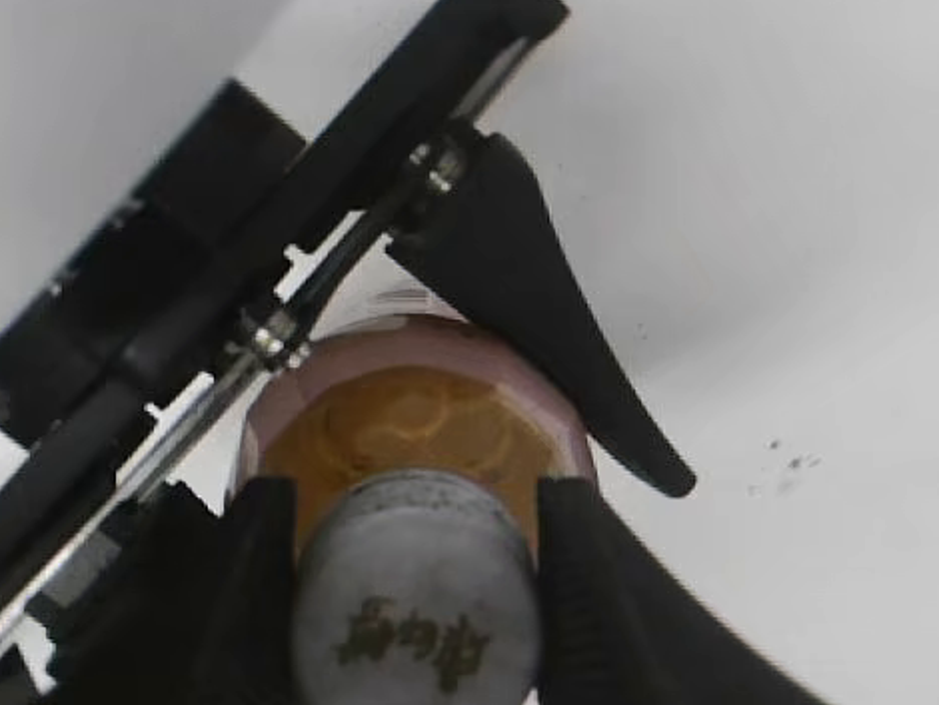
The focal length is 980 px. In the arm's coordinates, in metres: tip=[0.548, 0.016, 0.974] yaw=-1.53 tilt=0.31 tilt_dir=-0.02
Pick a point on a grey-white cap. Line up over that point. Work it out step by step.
Grey-white cap: at (412, 616)
Going straight down, the gripper lands at: (420, 556)
Offset right in the image ~ -0.002 m
Offset up in the image ~ -0.001 m
Image right, in the arm's axes = (cos(yaw), sin(yaw)) = (cos(-1.53), sin(-1.53)) = (0.041, -0.999)
Image up, in the arm's axes = (-sin(yaw), cos(yaw)) = (0.999, 0.041)
Move = offset right * image right + offset up * image up = -0.002 * (0.041, -0.999) + (-0.001) * (0.999, 0.041) = (-0.001, 0.002) m
Target = tip + move = (0.548, 0.016) + (-0.001, 0.002) = (0.547, 0.018) m
Length of the move = sqrt((-0.001)**2 + 0.002**2) = 0.002 m
Lined up to begin with (within 0.02 m)? 0.002 < 0.02, so yes
